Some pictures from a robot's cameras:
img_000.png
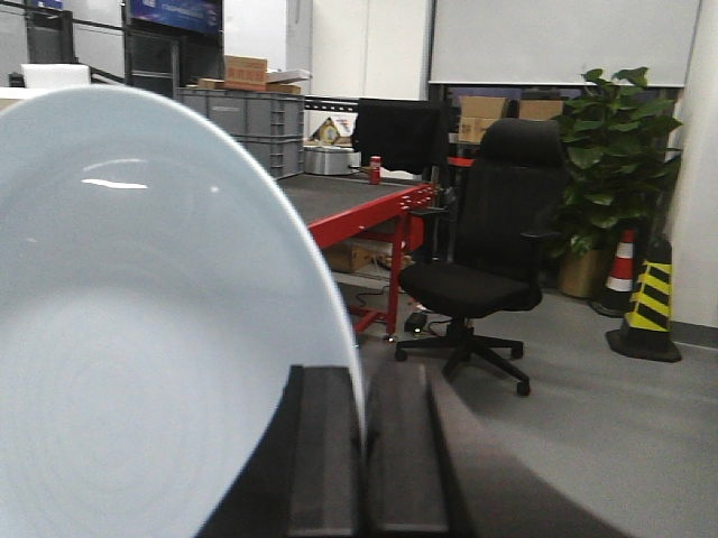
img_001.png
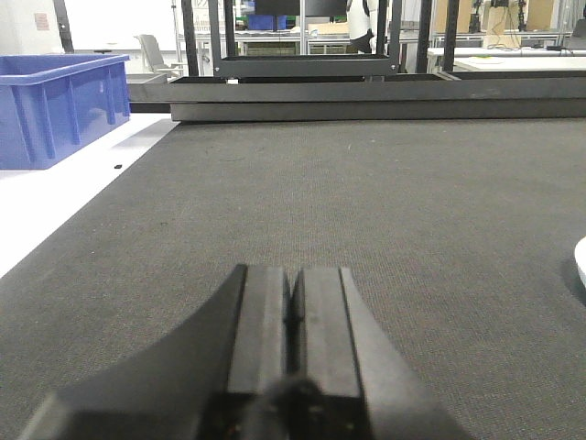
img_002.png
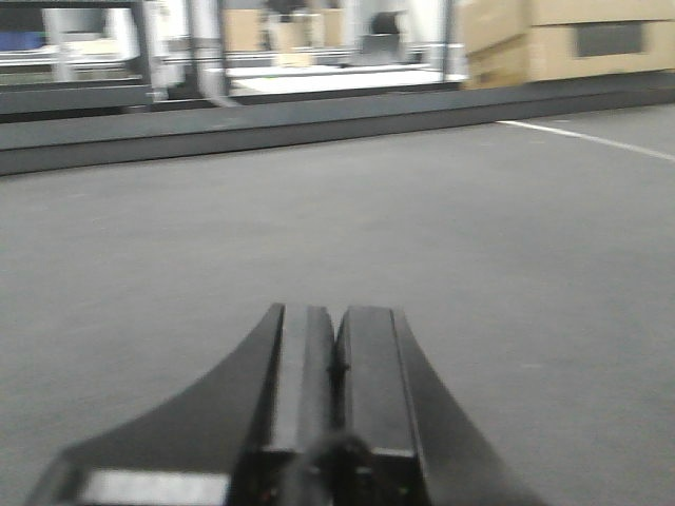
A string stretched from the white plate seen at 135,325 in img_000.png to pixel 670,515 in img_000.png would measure 1.962 m.
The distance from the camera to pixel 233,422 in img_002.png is 0.074 m.
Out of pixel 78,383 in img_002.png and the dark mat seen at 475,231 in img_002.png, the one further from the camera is the dark mat seen at 475,231 in img_002.png.
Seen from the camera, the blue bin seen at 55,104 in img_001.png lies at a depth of 0.813 m.
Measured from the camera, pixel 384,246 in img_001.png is 0.447 m away.
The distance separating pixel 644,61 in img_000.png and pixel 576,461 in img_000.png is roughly 2.406 m.
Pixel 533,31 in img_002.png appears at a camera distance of 1.269 m.
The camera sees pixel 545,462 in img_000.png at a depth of 1.892 m.
